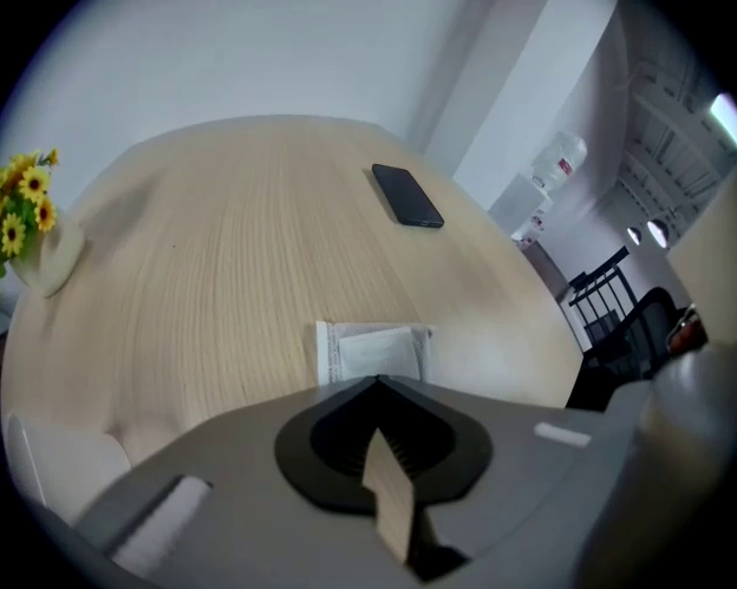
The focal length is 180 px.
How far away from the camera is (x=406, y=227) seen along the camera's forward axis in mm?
210

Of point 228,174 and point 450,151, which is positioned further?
point 450,151

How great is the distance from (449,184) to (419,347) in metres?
0.396

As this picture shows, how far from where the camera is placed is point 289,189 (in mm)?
196

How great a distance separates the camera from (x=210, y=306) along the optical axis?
0.106 meters

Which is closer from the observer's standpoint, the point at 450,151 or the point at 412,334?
the point at 412,334

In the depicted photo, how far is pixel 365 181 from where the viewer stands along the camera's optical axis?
0.251m

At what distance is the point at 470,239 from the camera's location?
0.244 meters

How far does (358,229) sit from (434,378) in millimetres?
159

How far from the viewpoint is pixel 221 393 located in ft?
0.272

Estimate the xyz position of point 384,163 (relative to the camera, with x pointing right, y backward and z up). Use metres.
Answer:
(0.033, -0.317, 0.269)

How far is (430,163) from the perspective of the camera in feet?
1.360

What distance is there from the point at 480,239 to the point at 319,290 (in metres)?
0.261

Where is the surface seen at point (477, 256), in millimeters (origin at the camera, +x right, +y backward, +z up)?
(152, -225, 52)

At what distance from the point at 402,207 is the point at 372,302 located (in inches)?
5.80

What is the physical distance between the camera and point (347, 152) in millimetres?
306

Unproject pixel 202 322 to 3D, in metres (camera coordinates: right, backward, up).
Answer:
(-0.117, -0.099, -0.020)

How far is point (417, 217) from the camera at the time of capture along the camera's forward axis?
0.214 metres

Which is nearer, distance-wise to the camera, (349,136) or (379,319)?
(379,319)

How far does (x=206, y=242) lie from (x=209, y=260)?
0.083ft

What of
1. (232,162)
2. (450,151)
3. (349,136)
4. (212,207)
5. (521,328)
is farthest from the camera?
(450,151)

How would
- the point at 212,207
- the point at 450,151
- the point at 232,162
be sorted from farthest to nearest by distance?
1. the point at 450,151
2. the point at 232,162
3. the point at 212,207

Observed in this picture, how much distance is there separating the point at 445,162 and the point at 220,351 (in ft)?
3.233
